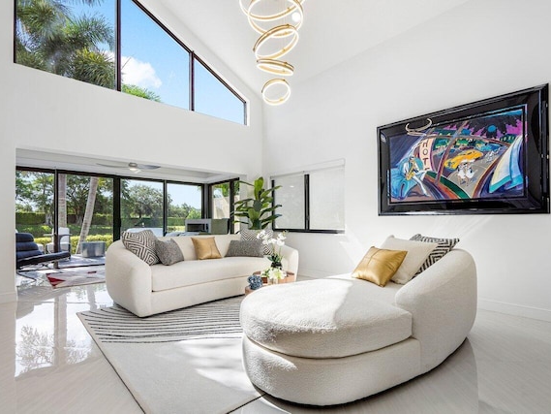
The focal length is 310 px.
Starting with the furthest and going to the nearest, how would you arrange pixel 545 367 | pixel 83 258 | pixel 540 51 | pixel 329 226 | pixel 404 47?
1. pixel 83 258
2. pixel 329 226
3. pixel 404 47
4. pixel 540 51
5. pixel 545 367

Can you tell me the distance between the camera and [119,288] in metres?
3.24

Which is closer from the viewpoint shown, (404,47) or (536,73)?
(536,73)

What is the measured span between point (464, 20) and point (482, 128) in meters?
1.32

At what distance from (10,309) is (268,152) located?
187 inches

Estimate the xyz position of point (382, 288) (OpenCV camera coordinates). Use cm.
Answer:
(90, 68, 257)

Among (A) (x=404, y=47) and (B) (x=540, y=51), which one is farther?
(A) (x=404, y=47)

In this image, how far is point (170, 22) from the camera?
557 cm

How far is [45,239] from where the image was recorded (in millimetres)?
6067

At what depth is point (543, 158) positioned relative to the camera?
3.05 m

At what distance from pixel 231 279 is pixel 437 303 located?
2501 millimetres

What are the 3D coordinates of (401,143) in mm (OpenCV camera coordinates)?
(1690, -859, 4154)

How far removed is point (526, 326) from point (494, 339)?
2.05 ft

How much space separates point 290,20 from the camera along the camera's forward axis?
13.8ft

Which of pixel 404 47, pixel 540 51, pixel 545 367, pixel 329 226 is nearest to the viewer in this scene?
pixel 545 367

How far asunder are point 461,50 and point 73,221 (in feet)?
24.2

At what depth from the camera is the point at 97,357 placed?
7.27ft

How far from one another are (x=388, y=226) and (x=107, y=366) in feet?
11.9

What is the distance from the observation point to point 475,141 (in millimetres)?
3500

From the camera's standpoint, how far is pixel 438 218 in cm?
385

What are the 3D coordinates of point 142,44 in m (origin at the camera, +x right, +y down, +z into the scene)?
(-2.32, -2.84, 5.30)

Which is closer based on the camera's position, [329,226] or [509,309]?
[509,309]

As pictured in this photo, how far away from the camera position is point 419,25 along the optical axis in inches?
159
